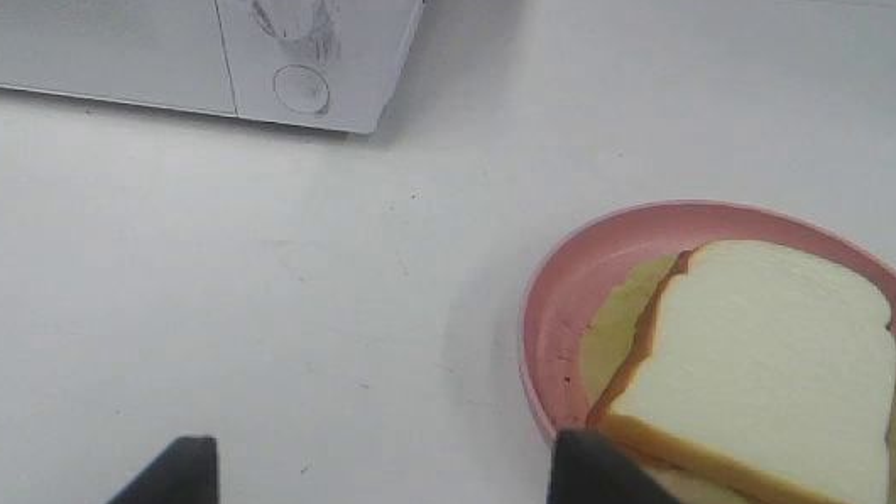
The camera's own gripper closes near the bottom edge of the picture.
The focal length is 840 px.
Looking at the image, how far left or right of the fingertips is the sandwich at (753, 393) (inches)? 6.4 inches right
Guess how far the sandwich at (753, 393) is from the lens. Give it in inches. around 14.3 inches
